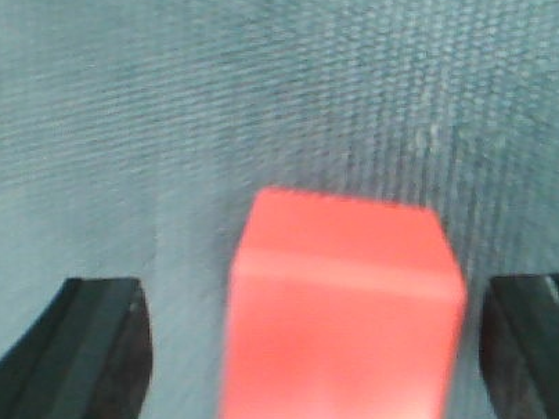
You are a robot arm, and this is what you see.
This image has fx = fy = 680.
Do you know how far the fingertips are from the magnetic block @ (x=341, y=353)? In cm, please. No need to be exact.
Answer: Approx. 2 cm
